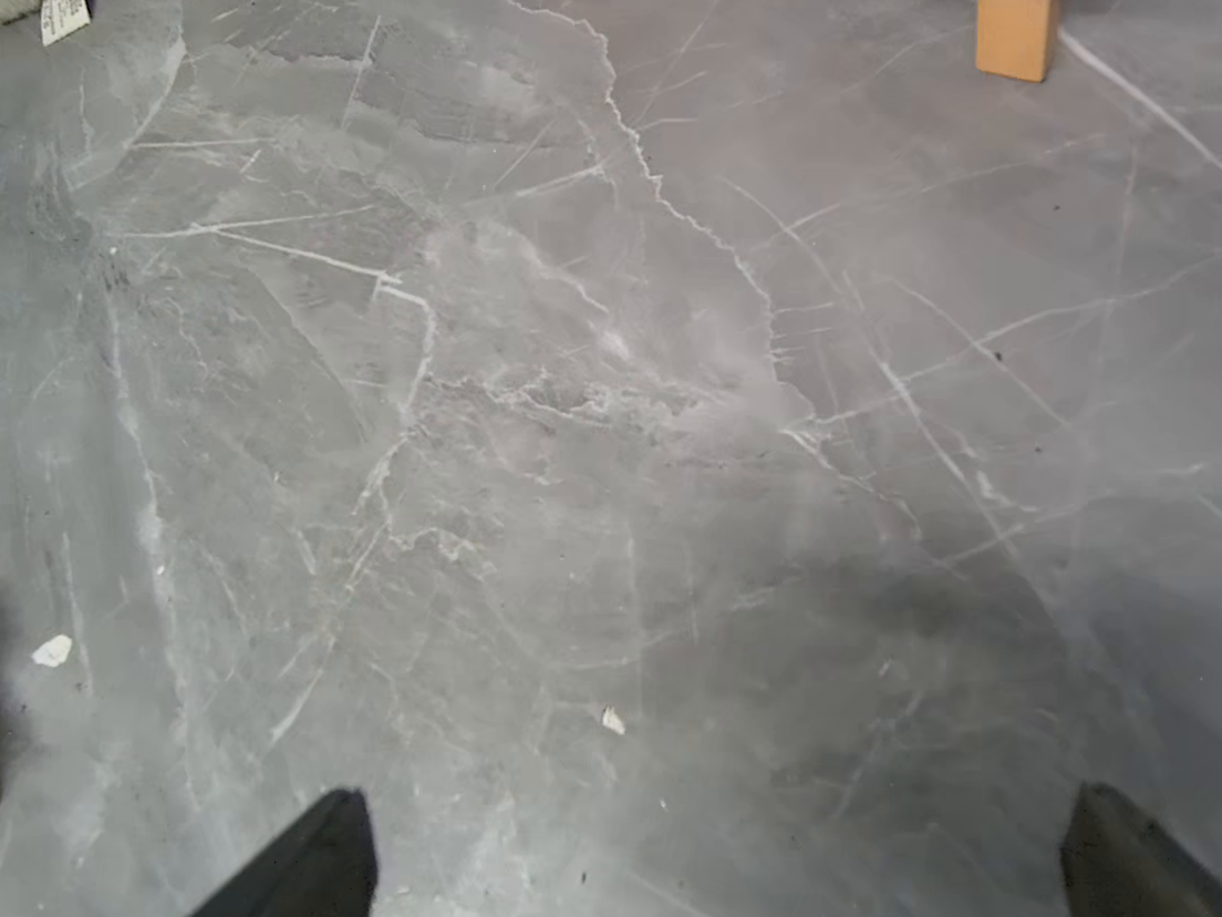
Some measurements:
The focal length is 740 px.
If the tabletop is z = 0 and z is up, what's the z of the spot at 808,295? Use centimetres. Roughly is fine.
around 0 centimetres
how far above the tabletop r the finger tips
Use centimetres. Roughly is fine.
around 7 centimetres
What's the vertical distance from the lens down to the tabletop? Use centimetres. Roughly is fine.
around 18 centimetres
